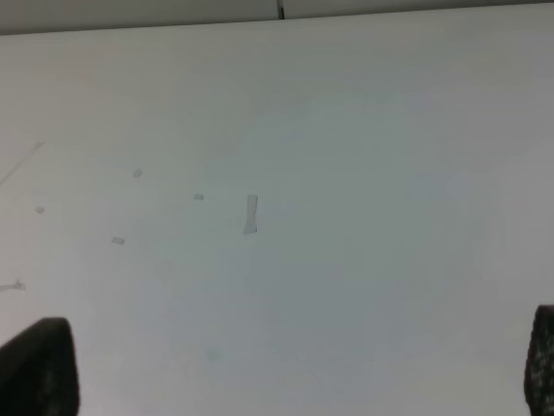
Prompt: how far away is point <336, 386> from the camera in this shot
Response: 38.3 cm

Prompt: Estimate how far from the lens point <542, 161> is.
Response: 48.5 cm

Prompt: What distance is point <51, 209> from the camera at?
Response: 50.8 cm

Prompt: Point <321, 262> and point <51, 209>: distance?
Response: 23.7 cm

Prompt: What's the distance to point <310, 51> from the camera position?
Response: 61.0 cm

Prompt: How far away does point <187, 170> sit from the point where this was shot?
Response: 51.7 cm

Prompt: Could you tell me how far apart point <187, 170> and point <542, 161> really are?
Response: 29.6 cm

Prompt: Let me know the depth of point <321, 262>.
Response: 44.5 cm

